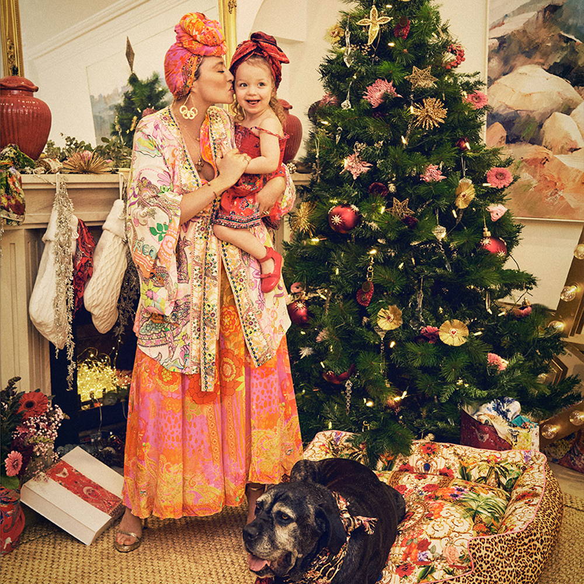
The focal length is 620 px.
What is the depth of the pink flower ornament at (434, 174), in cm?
241.8
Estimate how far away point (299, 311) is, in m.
2.732
